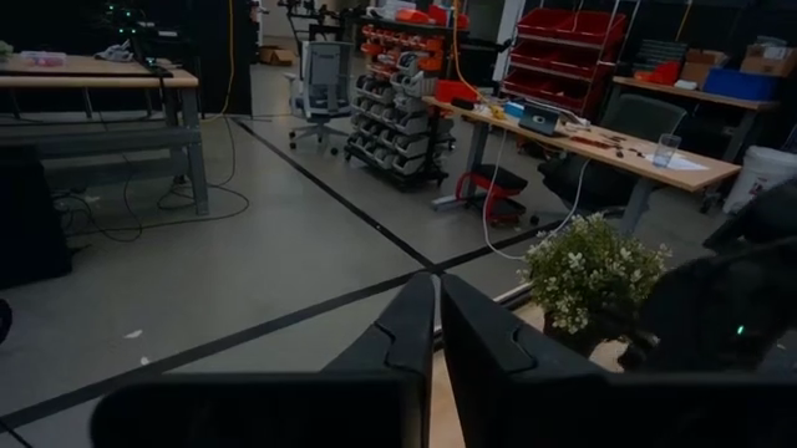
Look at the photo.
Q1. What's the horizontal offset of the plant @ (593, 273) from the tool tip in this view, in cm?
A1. 22.3 to the right

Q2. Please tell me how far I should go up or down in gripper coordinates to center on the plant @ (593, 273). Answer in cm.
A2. 16.4 down

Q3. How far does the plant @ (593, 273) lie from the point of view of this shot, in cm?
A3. 49.0

